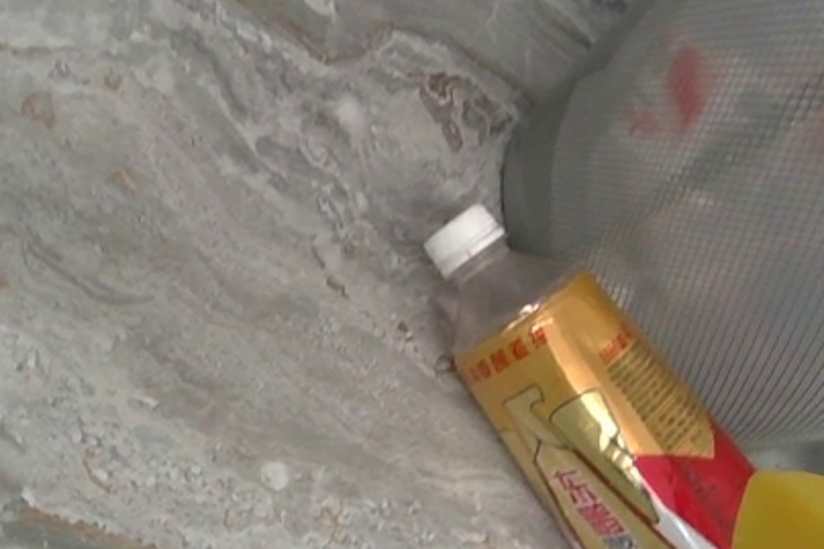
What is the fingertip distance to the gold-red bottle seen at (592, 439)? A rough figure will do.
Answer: about 22 centimeters
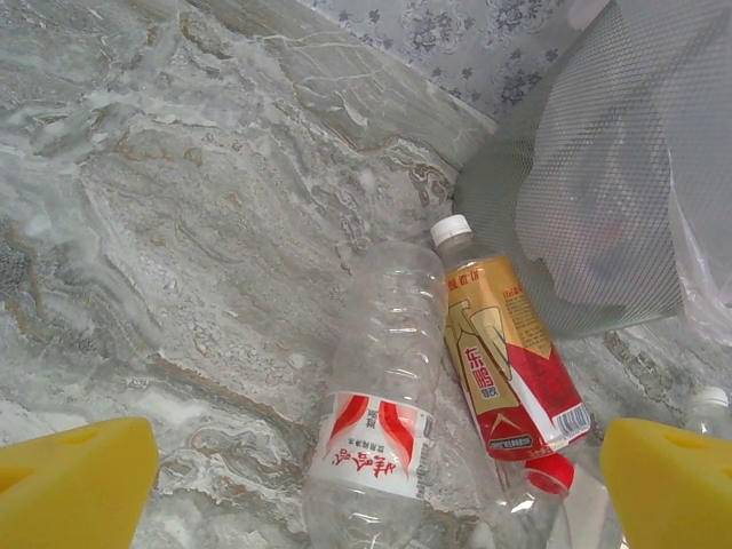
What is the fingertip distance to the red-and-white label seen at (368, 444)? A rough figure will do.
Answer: about 15 centimeters
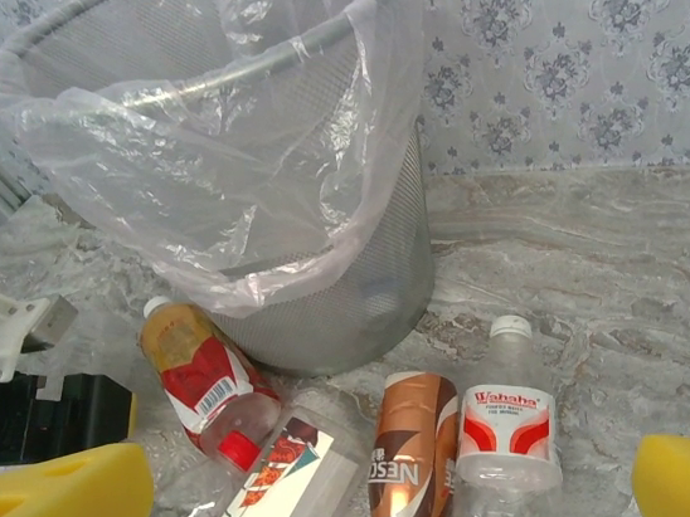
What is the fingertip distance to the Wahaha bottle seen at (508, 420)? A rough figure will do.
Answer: about 23 centimeters
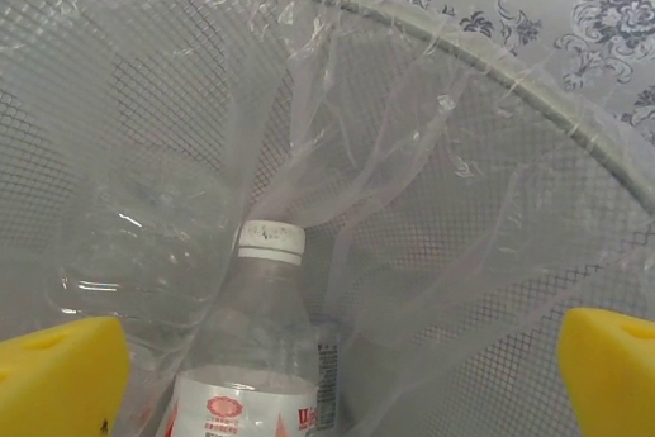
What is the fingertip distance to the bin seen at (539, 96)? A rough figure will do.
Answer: about 11 centimeters
